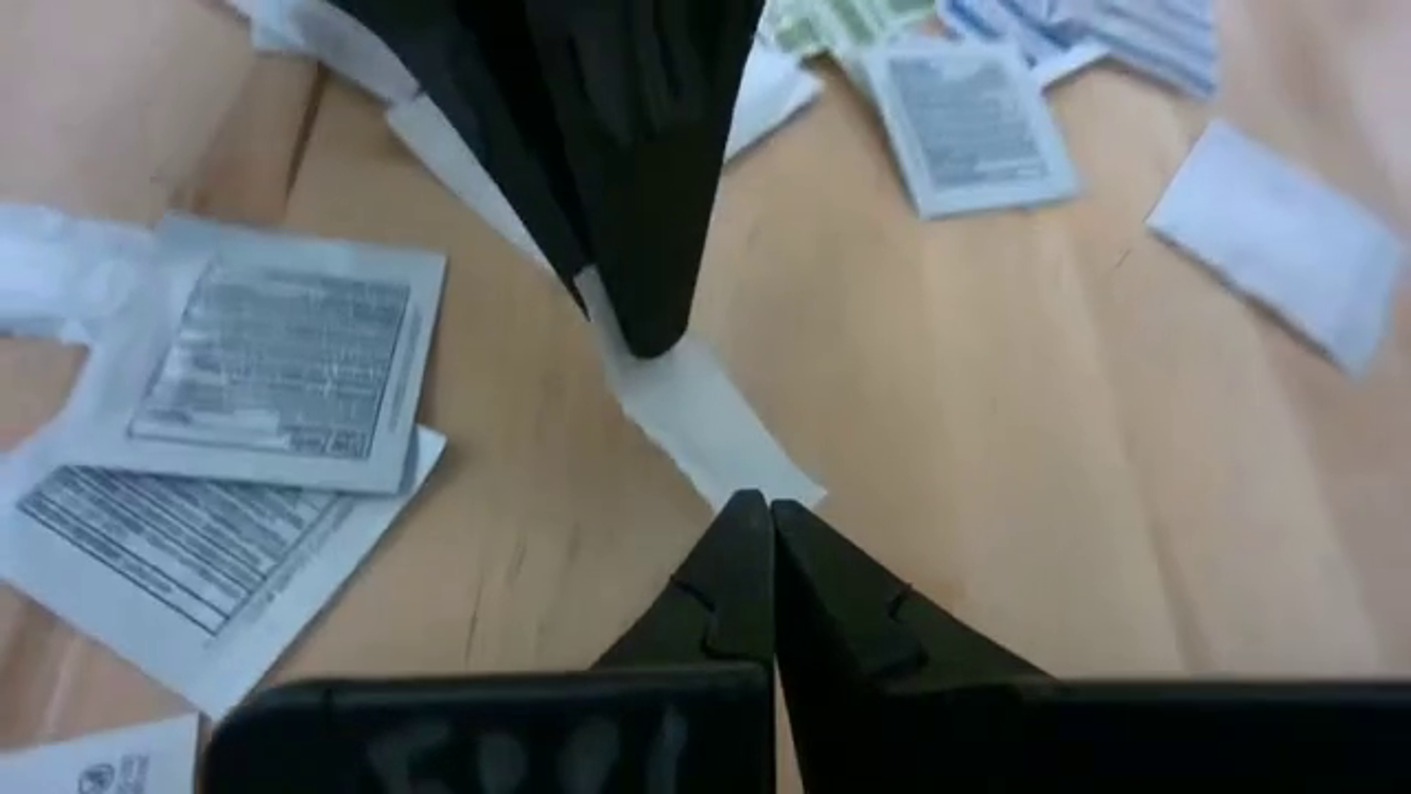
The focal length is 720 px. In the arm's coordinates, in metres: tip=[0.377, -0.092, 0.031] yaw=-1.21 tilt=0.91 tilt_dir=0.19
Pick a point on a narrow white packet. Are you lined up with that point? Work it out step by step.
Narrow white packet: pixel (135, 759)
Where the gripper would land if lowered straight down: (750, 560)
Error right in the image ≈ -0.084 m
Error up in the image ≈ -0.032 m
Image right, in the arm's axes = (cos(yaw), sin(yaw)) = (cos(-1.21), sin(-1.21)) = (0.353, -0.936)
Image up, in the arm's axes = (-sin(yaw), cos(yaw)) = (0.936, 0.353)
Move = error right * image right + error up * image up = -0.084 * (0.353, -0.936) + (-0.032) * (0.936, 0.353) = (-0.060, 0.067) m
Goal = tip + move = (0.377, -0.092) + (-0.060, 0.067) = (0.317, -0.025) m
Length of the move = sqrt((-0.060)^2 + 0.067^2) = 0.090 m
Lined up (within 0.02 m)? 0.090 >= 0.02, so no
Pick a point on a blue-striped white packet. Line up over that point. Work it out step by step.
Blue-striped white packet: pixel (1050, 40)
Where the gripper would land if lowered straight down: (750, 560)
Error right in the image ≈ 0.088 m
Error up in the image ≈ 0.155 m
Image right, in the arm's axes = (cos(yaw), sin(yaw)) = (cos(-1.21), sin(-1.21)) = (0.353, -0.936)
Image up, in the arm's axes = (-sin(yaw), cos(yaw)) = (0.936, 0.353)
Move = error right * image right + error up * image up = 0.088 * (0.353, -0.936) + 0.155 * (0.936, 0.353) = (0.176, -0.028) m
Goal = tip + move = (0.377, -0.092) + (0.176, -0.028) = (0.553, -0.120) m
Length of the move = sqrt(0.176^2 + (-0.028)^2) = 0.178 m
Lined up already (within 0.02 m)? 0.178 >= 0.02, so no
